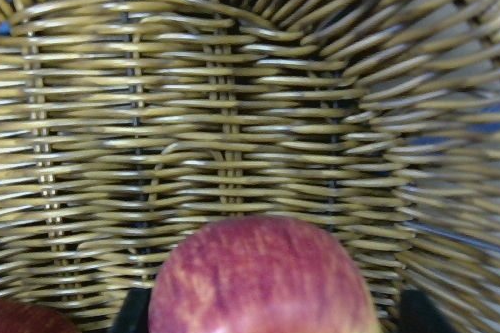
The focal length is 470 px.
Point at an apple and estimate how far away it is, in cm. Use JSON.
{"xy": [262, 310], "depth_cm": 10.7}
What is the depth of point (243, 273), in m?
0.112
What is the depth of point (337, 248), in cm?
12.6
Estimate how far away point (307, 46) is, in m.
0.176
